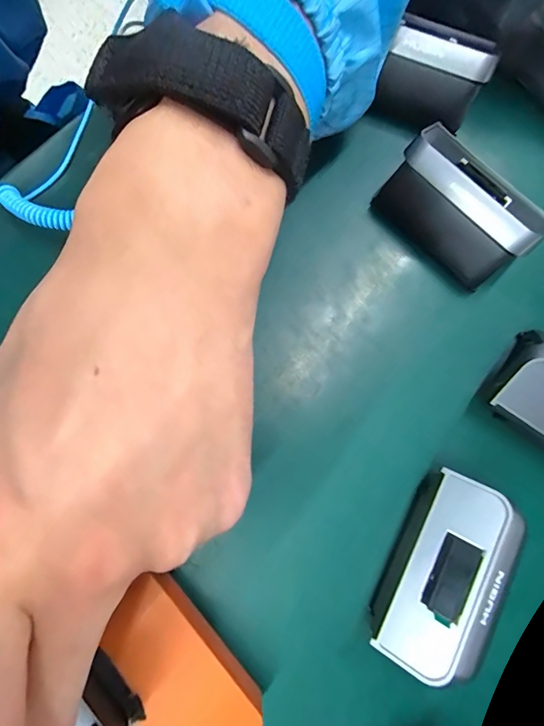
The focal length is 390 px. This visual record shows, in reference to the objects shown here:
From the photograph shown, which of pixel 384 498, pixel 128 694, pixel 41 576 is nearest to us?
pixel 41 576

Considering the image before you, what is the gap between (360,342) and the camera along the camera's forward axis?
18.7 cm

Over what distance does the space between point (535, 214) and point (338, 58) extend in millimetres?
119

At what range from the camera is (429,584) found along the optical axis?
15.3cm

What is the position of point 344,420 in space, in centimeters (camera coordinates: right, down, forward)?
(3.4, 2.7, 18.3)

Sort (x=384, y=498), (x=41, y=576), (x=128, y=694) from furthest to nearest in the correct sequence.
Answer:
(x=384, y=498) → (x=128, y=694) → (x=41, y=576)

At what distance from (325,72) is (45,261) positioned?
0.151m

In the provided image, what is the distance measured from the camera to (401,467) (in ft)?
0.588

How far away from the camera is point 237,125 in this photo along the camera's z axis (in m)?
0.106

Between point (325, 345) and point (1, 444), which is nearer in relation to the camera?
point (1, 444)

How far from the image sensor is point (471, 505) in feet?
0.509

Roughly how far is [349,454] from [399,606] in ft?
0.202

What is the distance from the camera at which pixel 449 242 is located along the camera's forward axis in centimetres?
18.6

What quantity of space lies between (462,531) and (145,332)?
143 millimetres

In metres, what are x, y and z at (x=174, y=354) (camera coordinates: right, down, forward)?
(-0.026, -0.002, 0.103)

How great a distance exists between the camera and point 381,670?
0.532 ft

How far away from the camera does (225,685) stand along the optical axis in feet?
0.475

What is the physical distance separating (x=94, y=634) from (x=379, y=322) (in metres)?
0.161

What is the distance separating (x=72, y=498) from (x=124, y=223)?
0.226 feet

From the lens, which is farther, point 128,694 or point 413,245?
point 413,245

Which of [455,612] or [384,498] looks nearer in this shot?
[455,612]

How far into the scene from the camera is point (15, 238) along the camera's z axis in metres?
0.186

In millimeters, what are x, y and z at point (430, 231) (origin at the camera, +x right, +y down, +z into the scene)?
(77, -64, 189)
